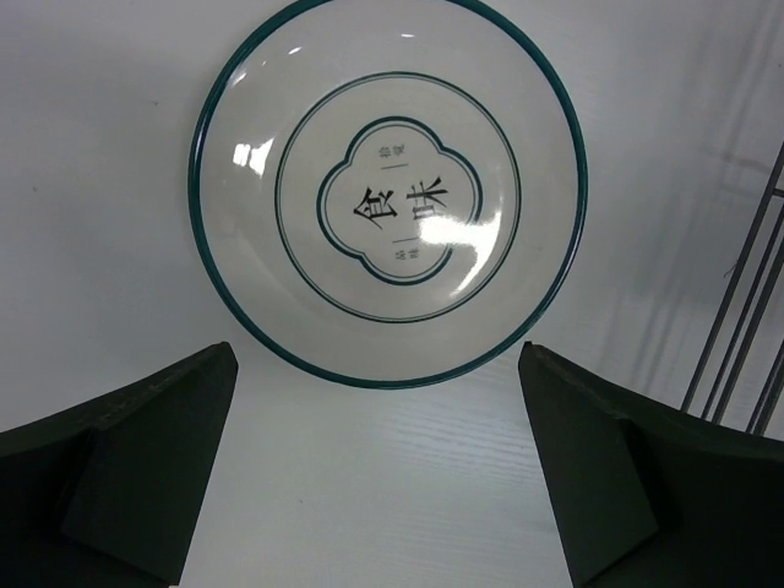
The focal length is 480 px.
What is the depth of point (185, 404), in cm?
11.3
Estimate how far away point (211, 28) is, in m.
0.204
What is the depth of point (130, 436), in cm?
9.0
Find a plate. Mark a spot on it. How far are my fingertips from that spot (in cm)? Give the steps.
Where the fingertips would meet: pixel (374, 354), depth ≈ 14.9 cm
Plate: pixel (387, 183), depth ≈ 22.5 cm
Forward = object depth - fingertip depth = 22.5 - 14.9 = 7.6 cm
Right of the fingertips ≈ 0.3 cm
Down from the fingertips ≈ -7.1 cm
Total distance = √(forward² + right² + down²) = √(7.6² + 0.3² + (-7.1)²) = 10.4 cm
